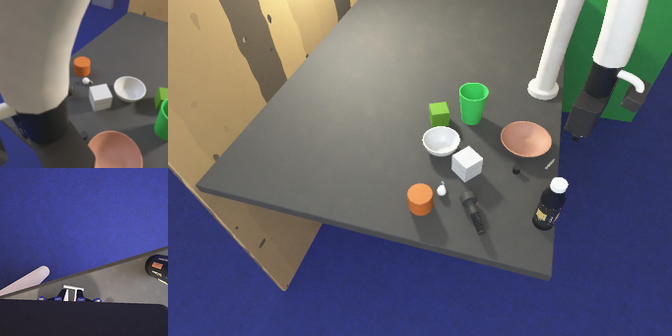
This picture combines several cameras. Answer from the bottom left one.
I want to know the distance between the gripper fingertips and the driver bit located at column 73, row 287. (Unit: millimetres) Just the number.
121
